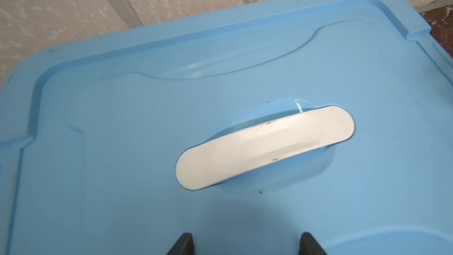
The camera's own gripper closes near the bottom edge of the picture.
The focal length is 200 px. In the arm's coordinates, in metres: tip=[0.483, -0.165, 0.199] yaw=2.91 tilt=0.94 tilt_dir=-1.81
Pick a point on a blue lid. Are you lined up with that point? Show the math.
Blue lid: at (410, 199)
Where the gripper would land if lowered vertically: (245, 245)
Error right in the image ≈ 0.093 m
Error up in the image ≈ 0.020 m
Image right, in the arm's axes = (cos(yaw), sin(yaw)) = (cos(2.91), sin(2.91)) = (-0.973, 0.230)
Image up, in the arm's axes = (-sin(yaw), cos(yaw)) = (-0.230, -0.973)
Move = error right * image right + error up * image up = 0.093 * (-0.973, 0.230) + 0.020 * (-0.230, -0.973) = (-0.095, 0.002) m
New position = tip + move = (0.483, -0.165) + (-0.095, 0.002) = (0.388, -0.163) m
Distance to move = sqrt((-0.095)^2 + 0.002^2) = 0.095 m
Lined up (within 0.02 m)? 0.095 >= 0.02, so no
